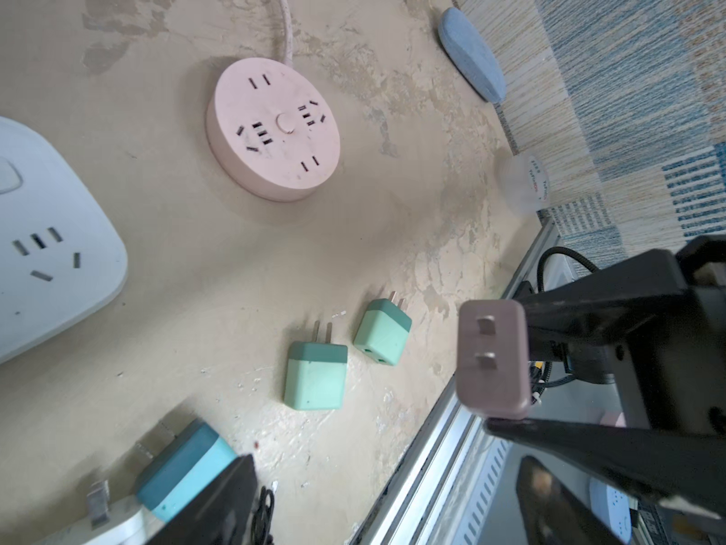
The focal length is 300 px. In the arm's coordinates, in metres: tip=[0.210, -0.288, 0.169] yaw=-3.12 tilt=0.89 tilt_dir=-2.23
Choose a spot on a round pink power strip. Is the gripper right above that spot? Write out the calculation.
Round pink power strip: pixel (269, 123)
Going straight down, the gripper lands at: (244, 374)
Gap right in the image ≈ 0.000 m
Gap up in the image ≈ 0.174 m
Image right, in the arm's axes = (cos(yaw), sin(yaw)) = (cos(-3.12), sin(-3.12)) = (-1.000, -0.022)
Image up, in the arm's axes = (-sin(yaw), cos(yaw)) = (0.022, -1.000)
Move = gap right × image right + gap up × image up = 0.000 × (-1.000, -0.022) + 0.174 × (0.022, -1.000) = (0.004, -0.174) m
New position = tip + move = (0.210, -0.288) + (0.004, -0.174) = (0.214, -0.462) m
Distance to move = √(0.004² + (-0.174)²) = 0.174 m
Lined up (within 0.02 m)? 0.174 ≥ 0.02, so no
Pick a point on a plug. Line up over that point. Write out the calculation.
Plug: pixel (384, 328)
Going straight down, the gripper lands at: (244, 374)
Gap right in the image ≈ 0.110 m
Gap up in the image ≈ 0.031 m
Image right, in the arm's axes = (cos(yaw), sin(yaw)) = (cos(-3.12), sin(-3.12)) = (-1.000, -0.022)
Image up, in the arm's axes = (-sin(yaw), cos(yaw)) = (0.022, -1.000)
Move = gap right × image right + gap up × image up = 0.110 × (-1.000, -0.022) + 0.031 × (0.022, -1.000) = (-0.109, -0.033) m
New position = tip + move = (0.210, -0.288) + (-0.109, -0.033) = (0.101, -0.321) m
Distance to move = √((-0.109)² + (-0.033)²) = 0.114 m
Lined up to begin with (within 0.02 m)? 0.114 ≥ 0.02, so no
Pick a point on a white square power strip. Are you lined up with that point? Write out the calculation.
White square power strip: pixel (48, 250)
Going straight down, the gripper lands at: (244, 374)
Gap right in the image ≈ -0.101 m
Gap up in the image ≈ 0.066 m
Image right, in the arm's axes = (cos(yaw), sin(yaw)) = (cos(-3.12), sin(-3.12)) = (-1.000, -0.022)
Image up, in the arm's axes = (-sin(yaw), cos(yaw)) = (0.022, -1.000)
Move = gap right × image right + gap up × image up = -0.101 × (-1.000, -0.022) + 0.066 × (0.022, -1.000) = (0.102, -0.064) m
New position = tip + move = (0.210, -0.288) + (0.102, -0.064) = (0.312, -0.352) m
Distance to move = √(0.102² + (-0.064)²) = 0.120 m
Lined up (within 0.02 m)? 0.120 ≥ 0.02, so no
